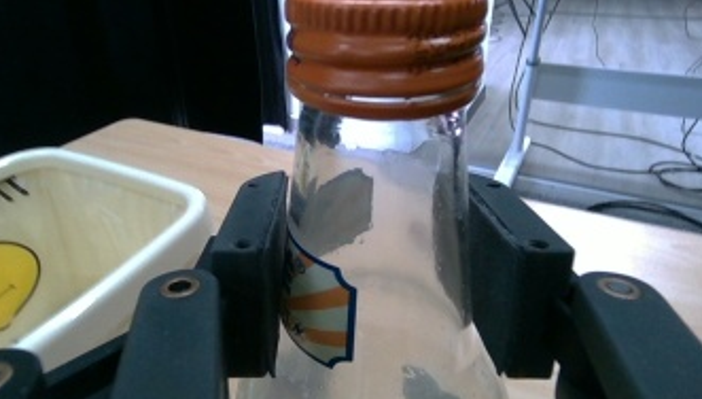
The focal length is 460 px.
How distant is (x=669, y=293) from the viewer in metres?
0.38

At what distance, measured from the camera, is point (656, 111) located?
1592 millimetres

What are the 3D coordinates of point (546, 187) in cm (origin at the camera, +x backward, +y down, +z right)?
(-172.0, -4.4, 71.3)

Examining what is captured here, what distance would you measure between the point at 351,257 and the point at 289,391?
0.092ft

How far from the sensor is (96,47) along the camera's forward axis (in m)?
1.41

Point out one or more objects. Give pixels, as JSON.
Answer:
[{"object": "glass bottle", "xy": [380, 247]}]

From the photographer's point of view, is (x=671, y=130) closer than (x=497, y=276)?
No

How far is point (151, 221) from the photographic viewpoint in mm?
252

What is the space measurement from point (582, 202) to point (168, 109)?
1.52m

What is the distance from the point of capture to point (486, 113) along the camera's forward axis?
90.90 inches

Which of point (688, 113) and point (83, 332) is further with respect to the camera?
point (688, 113)

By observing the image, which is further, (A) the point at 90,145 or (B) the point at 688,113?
(B) the point at 688,113

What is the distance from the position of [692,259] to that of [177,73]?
1.61 meters

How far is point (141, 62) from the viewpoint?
1.54 m

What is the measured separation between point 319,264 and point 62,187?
10.44 inches

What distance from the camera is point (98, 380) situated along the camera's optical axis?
66 millimetres

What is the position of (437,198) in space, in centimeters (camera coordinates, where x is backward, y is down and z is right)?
(-7.7, 0.0, 1.4)

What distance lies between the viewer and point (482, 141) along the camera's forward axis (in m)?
2.05
